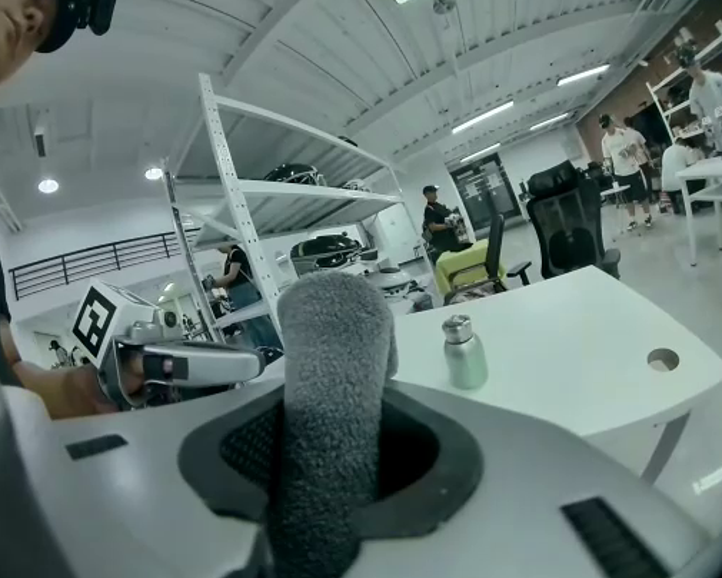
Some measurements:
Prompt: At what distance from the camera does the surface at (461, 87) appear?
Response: Approximately 246.0 centimeters.

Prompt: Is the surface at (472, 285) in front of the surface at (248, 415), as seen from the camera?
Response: no

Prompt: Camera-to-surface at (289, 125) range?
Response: I'd estimate 89.3 centimeters.

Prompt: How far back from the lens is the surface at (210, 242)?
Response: 99.1 centimeters, roughly.

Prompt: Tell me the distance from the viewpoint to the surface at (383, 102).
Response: Somewhere near 231.2 centimeters.

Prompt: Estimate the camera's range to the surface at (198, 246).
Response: 93.6 centimeters.

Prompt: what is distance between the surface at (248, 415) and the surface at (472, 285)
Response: 147.1 centimeters

